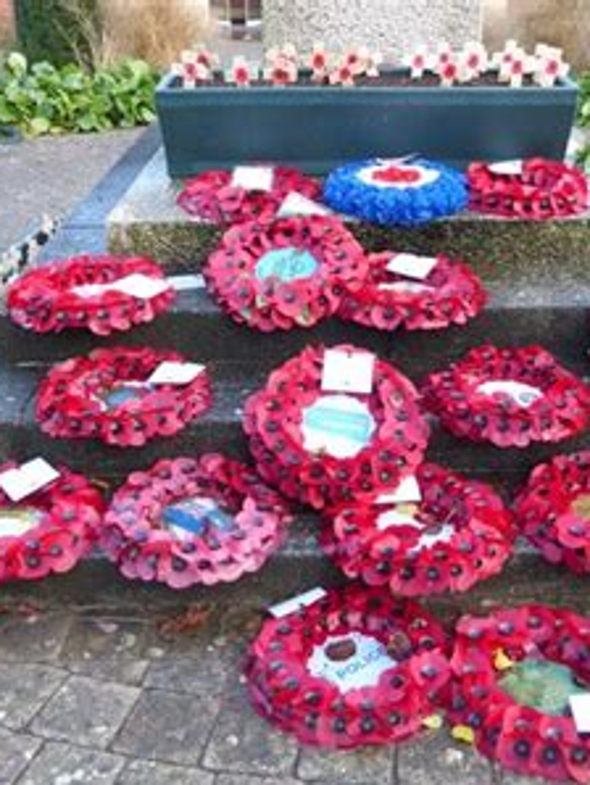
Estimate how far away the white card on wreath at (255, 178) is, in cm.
348.8
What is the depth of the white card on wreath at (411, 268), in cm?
312.2
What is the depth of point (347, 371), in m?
2.764
